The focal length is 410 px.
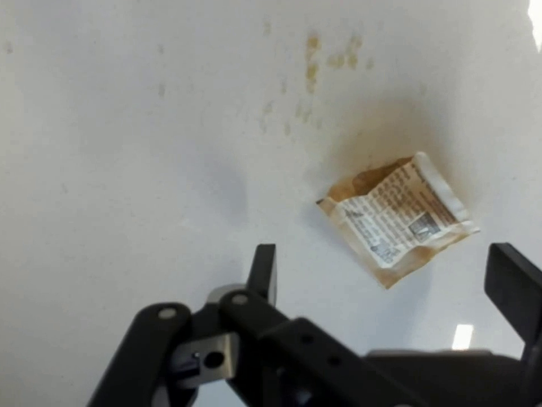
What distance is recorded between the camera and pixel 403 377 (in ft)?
0.279

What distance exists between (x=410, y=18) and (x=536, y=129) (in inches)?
2.72

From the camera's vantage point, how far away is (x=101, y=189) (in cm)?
17.9

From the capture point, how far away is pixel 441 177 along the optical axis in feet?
0.544

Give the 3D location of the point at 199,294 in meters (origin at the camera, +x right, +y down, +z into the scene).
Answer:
(-0.032, 0.041, 0.190)

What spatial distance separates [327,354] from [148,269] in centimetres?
12.1

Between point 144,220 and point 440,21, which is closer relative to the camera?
point 440,21

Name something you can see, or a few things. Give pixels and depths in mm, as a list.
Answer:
- brown sachet (396, 220): 164 mm

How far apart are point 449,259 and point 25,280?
18.8 cm

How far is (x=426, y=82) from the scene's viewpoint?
160 mm

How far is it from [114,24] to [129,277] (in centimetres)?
10.3

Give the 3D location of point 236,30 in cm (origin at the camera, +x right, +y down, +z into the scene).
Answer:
(-1.3, -6.5, 15.9)

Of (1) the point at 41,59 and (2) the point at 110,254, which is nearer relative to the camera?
(1) the point at 41,59

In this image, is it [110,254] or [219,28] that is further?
[110,254]

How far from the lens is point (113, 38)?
0.534ft

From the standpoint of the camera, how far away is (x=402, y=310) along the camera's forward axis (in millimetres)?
187

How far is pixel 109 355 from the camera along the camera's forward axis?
20.0cm

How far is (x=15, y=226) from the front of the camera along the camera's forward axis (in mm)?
185
